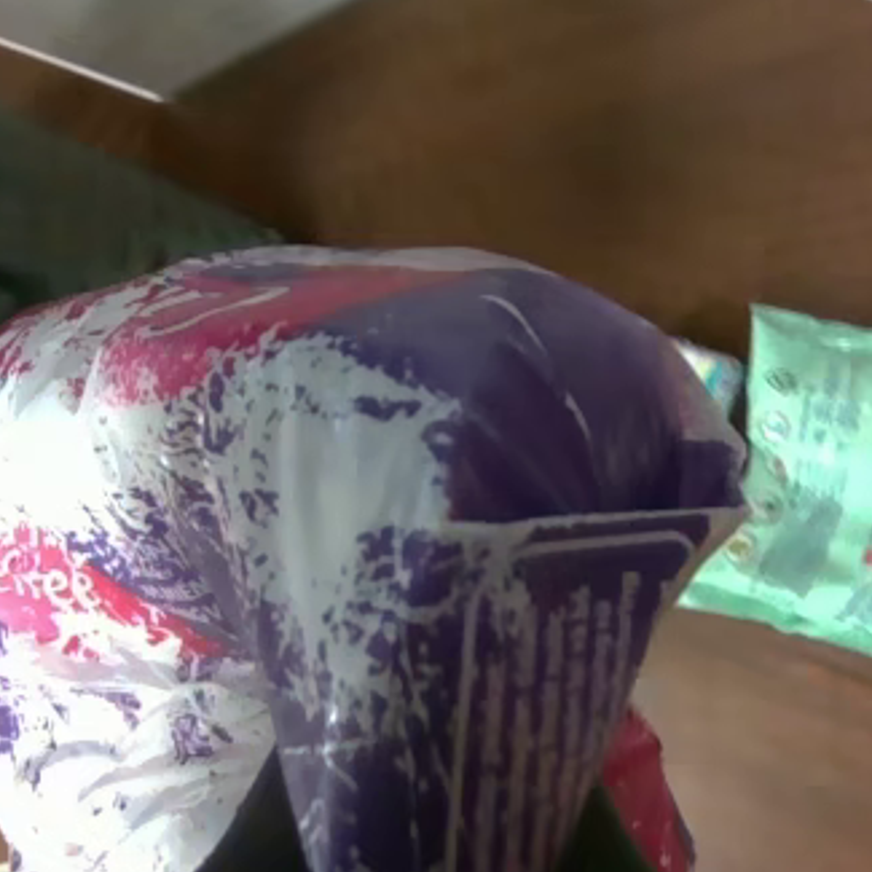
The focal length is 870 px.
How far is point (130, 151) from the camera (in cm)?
93.0
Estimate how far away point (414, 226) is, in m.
0.585
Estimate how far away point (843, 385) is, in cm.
31.0
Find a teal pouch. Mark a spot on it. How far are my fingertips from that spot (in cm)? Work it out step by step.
Where the fingertips would meet: at (411, 727), depth: about 9.5 cm
Teal pouch: at (859, 393), depth: about 30.7 cm
Ahead = object depth - fingertip depth = 30.7 - 9.5 = 21.2 cm
Right of the fingertips: about 15.8 cm
Down from the fingertips: about -4.0 cm
Straight-line distance = sqrt(ahead^2 + right^2 + down^2) = sqrt(21.2^2 + 15.8^2 + (-4.0)^2) = 26.7 cm
